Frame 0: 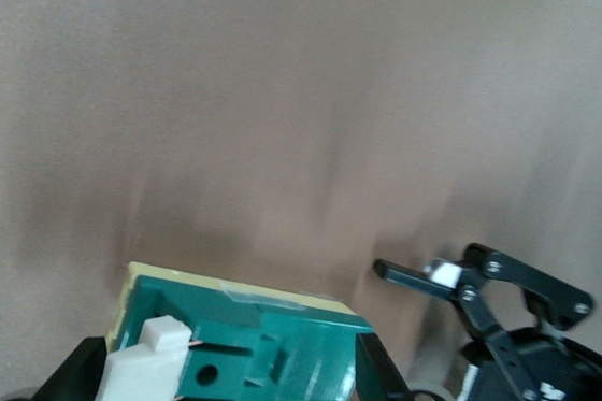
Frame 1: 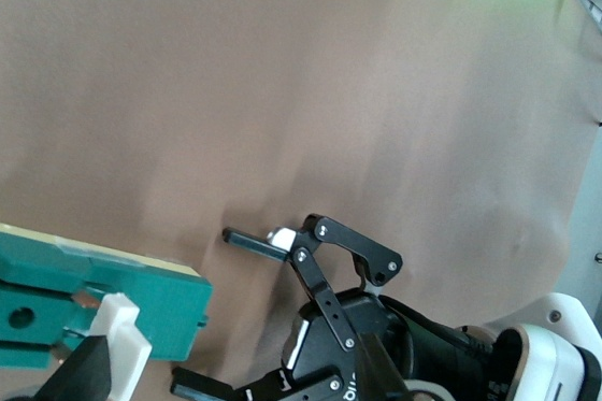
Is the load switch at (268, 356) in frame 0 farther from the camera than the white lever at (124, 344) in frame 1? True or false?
True.
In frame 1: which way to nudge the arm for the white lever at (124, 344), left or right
Left.
